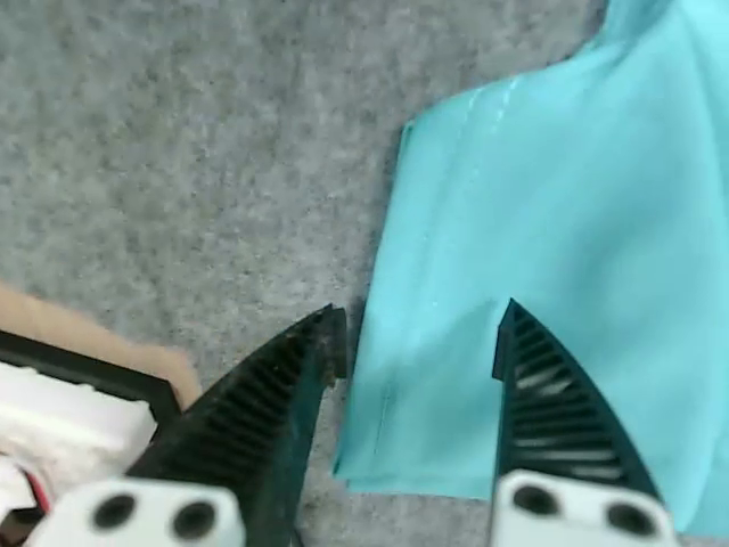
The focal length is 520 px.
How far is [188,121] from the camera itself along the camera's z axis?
0.369ft

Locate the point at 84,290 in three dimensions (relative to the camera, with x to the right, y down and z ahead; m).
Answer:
(-0.069, 0.006, 0.132)

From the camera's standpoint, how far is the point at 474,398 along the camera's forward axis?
0.473 ft

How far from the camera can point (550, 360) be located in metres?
0.106

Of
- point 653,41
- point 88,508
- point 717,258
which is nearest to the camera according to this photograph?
point 88,508

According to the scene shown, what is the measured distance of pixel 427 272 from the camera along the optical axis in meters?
0.129

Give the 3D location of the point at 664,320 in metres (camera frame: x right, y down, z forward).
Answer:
(0.078, 0.014, 0.133)

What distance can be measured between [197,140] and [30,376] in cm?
7.6

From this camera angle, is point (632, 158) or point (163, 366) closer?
point (632, 158)

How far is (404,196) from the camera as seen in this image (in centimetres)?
12.0

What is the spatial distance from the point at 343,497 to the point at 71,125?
13.0cm

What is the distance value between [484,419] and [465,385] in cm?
1.3

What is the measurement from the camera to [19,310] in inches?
5.26

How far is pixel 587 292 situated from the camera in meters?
0.130

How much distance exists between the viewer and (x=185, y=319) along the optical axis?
136mm

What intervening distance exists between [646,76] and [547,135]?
2.2 cm

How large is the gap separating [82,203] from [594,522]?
119mm

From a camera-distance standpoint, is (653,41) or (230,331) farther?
(230,331)

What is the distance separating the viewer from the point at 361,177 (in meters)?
0.118

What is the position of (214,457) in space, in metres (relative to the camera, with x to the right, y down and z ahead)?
(-0.024, 0.032, 0.086)

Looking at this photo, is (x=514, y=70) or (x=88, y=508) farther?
(x=514, y=70)

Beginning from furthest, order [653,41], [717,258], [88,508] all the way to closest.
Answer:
[717,258], [653,41], [88,508]

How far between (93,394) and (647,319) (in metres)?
0.146
